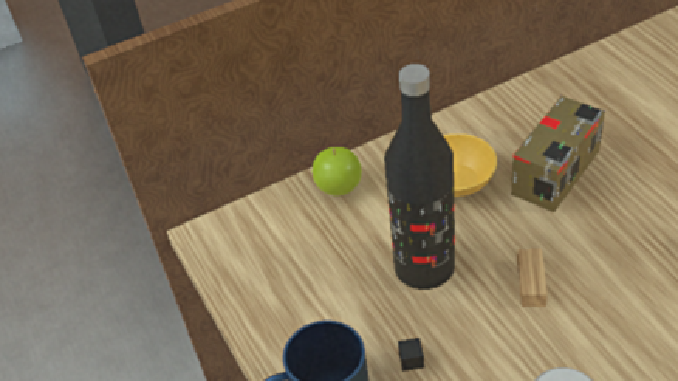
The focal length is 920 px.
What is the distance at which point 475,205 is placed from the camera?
1.200 metres

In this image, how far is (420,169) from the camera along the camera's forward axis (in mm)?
974

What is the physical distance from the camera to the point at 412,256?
1.071m

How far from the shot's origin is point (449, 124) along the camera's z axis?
1313 millimetres

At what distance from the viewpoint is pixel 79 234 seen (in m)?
2.416

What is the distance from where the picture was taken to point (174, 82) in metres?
1.220

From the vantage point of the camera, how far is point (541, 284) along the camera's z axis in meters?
1.071

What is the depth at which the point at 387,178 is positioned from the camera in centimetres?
101.1

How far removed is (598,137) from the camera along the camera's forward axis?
1213mm
